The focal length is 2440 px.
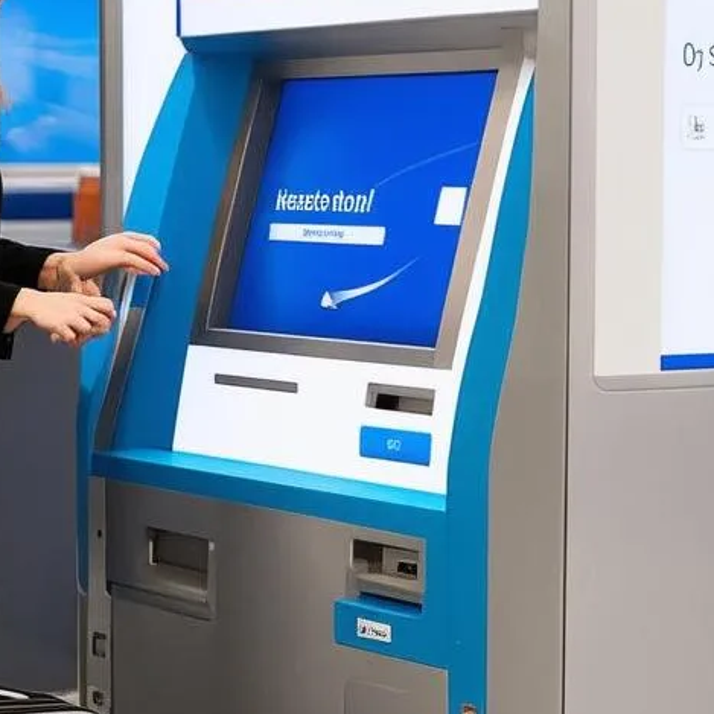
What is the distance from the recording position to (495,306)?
8.83 ft

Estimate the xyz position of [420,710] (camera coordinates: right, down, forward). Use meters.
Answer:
(0.07, 0.41, 2.83)

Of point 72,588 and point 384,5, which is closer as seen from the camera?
point 384,5

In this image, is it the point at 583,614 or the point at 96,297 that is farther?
the point at 96,297

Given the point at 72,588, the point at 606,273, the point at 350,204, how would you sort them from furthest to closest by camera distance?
the point at 72,588 > the point at 350,204 > the point at 606,273

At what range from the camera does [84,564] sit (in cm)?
345

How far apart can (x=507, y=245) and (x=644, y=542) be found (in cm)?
36

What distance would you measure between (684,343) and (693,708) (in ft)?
1.34

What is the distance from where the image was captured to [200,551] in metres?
3.23

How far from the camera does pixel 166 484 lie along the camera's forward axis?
324 cm

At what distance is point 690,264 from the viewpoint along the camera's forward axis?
8.73 feet

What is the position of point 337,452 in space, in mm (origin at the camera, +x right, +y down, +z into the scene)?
(-24, 118, 3005)

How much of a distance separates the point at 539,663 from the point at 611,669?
8 centimetres

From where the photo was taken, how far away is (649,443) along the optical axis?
8.67ft

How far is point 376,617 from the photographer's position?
114 inches

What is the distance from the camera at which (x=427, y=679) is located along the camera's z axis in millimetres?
2815

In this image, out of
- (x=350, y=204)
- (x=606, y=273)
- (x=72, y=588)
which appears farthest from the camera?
(x=72, y=588)

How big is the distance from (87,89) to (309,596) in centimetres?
939

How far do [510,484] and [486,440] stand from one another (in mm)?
64

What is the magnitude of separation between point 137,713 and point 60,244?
8.58ft

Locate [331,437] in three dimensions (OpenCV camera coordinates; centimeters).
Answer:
(-3, 10, 302)

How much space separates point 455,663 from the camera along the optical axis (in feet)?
9.07
